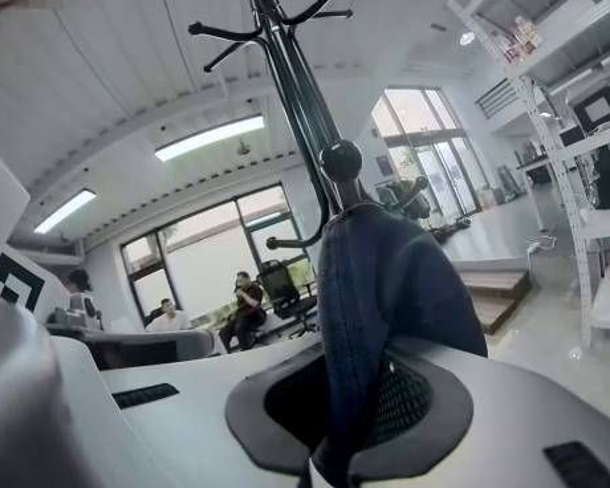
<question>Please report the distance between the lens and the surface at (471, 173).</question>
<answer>4.10 m</answer>
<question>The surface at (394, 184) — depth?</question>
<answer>3.56 m</answer>
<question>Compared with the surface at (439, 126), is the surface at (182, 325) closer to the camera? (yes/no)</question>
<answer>yes</answer>
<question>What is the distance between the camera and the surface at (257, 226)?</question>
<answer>3.97 m</answer>
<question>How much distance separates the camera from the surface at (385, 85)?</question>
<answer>1.95 m</answer>
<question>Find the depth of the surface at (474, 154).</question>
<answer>4.13 m</answer>
